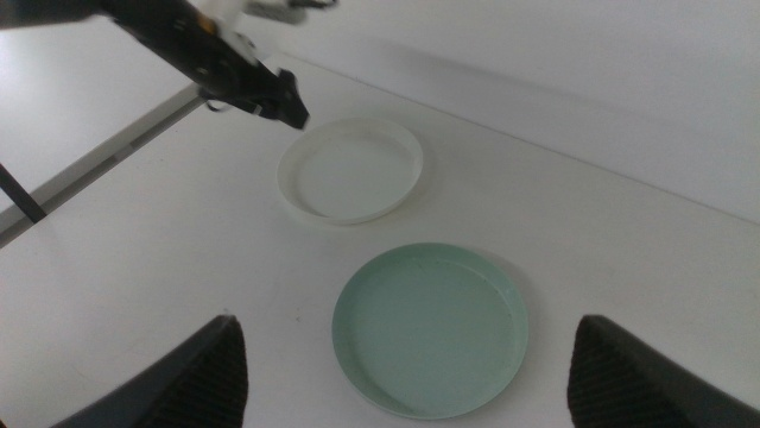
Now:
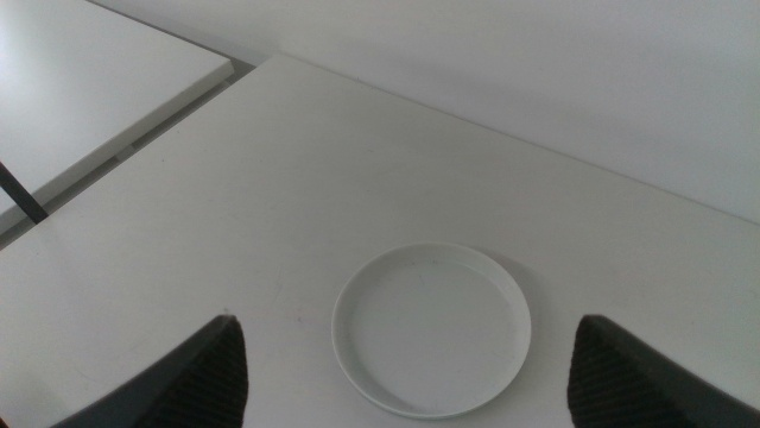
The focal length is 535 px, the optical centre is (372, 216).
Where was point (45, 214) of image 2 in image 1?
[44, 213]
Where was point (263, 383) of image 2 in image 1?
[261, 383]
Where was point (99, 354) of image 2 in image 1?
[97, 354]
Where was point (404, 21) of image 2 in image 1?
[403, 22]
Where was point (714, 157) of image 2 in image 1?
[712, 159]
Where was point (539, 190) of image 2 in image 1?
[538, 191]
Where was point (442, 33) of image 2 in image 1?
[441, 34]
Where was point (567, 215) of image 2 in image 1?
[565, 216]
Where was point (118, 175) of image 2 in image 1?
[116, 174]
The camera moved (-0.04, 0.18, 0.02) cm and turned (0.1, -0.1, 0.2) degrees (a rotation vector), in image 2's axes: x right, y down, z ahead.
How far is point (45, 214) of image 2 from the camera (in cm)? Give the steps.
Match in image 1: (44, 213)
Lens distortion: small
Corrected for the turn = (44, 213) rotated by (-0.1, 0.1, -0.2) degrees = (45, 215)
Disparity in y = 215 − 214 = 1 px, too small to triangulate
Estimated depth ≈ 67.7 cm
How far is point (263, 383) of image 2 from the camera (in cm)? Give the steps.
Match in image 1: (261, 383)
Lens distortion: small
Corrected for the turn = (261, 383) rotated by (-0.1, 0.1, -0.2) degrees = (262, 384)
Disparity in x = 262 − 263 = -1 px, too small to triangulate
Estimated depth ≈ 50.1 cm
